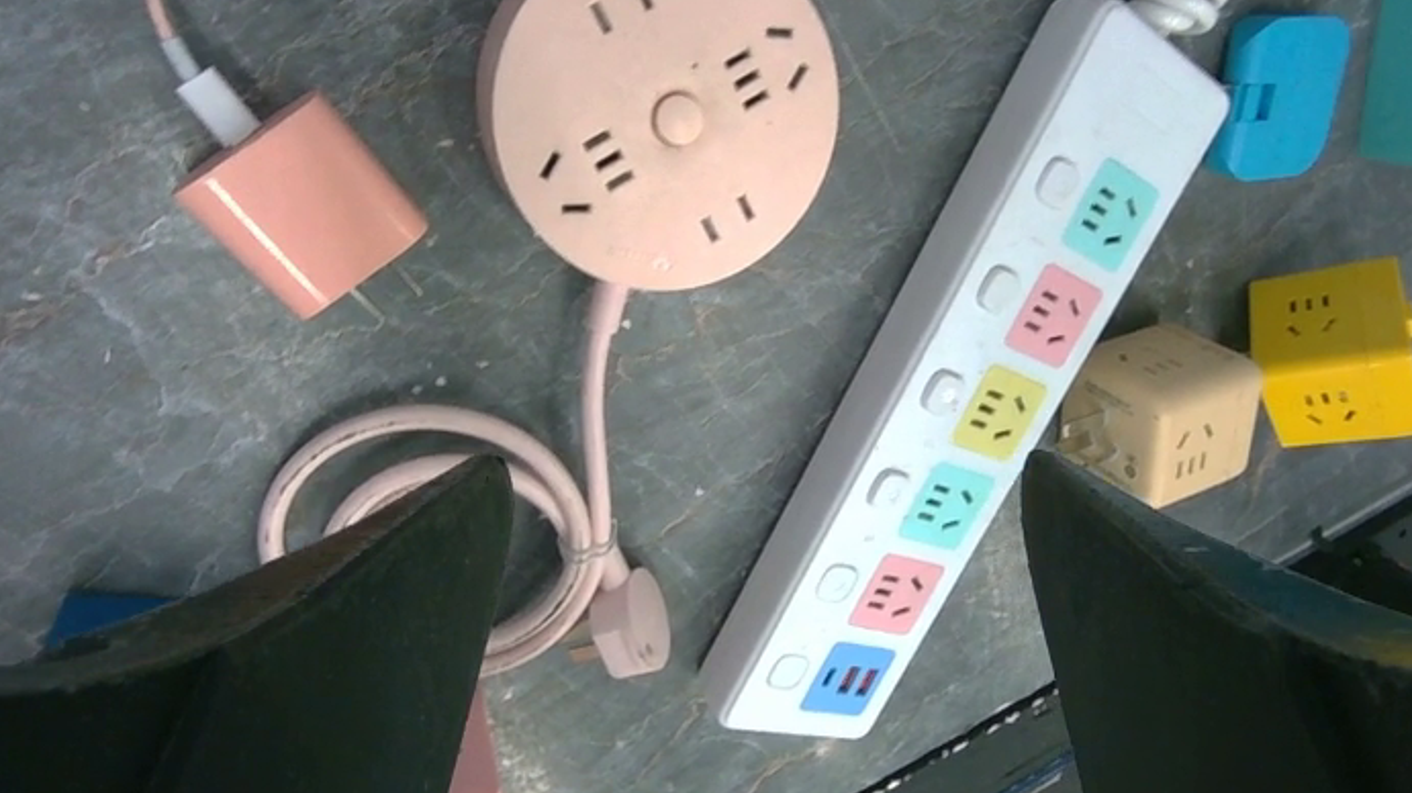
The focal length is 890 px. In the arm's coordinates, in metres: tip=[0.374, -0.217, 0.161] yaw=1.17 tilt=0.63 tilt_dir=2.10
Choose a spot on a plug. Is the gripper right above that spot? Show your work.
Plug: pixel (299, 201)
Spot straight below the gripper: (595, 274)
Gap right in the image ≈ -0.071 m
Gap up in the image ≈ 0.027 m
Image right, in the arm's axes = (cos(yaw), sin(yaw)) = (cos(1.17), sin(1.17)) = (0.390, 0.921)
Image up, in the arm's axes = (-sin(yaw), cos(yaw)) = (-0.921, 0.390)
Move = gap right × image right + gap up × image up = -0.071 × (0.390, 0.921) + 0.027 × (-0.921, 0.390) = (-0.053, -0.055) m
New position = tip + move = (0.374, -0.217) + (-0.053, -0.055) = (0.321, -0.272) m
Distance to move = √((-0.053)² + (-0.055)²) = 0.076 m
Lined up (within 0.02 m)? 0.076 ≥ 0.02, so no
